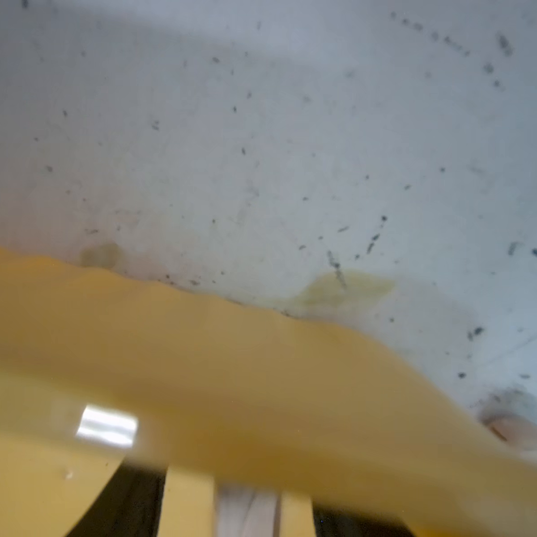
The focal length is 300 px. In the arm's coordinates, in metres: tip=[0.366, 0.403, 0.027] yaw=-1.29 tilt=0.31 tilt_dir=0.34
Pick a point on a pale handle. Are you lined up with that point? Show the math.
Pale handle: pixel (247, 511)
Spot straight below the gripper: (234, 425)
Offset right in the image ≈ 0.005 m
Offset up in the image ≈ -0.031 m
Image right, in the arm's axes = (cos(yaw), sin(yaw)) = (cos(-1.29), sin(-1.29)) = (0.277, -0.961)
Image up, in the arm's axes = (-sin(yaw), cos(yaw)) = (0.961, 0.277)
Move = offset right × image right + offset up × image up = 0.005 × (0.277, -0.961) + (-0.031) × (0.961, 0.277) = (-0.028, -0.013) m
Goal = tip + move = (0.366, 0.403) + (-0.028, -0.013) = (0.338, 0.390) m
Length of the move = √((-0.028)² + (-0.013)²) = 0.031 m
Lined up (within 0.02 m)? 0.031 ≥ 0.02, so no
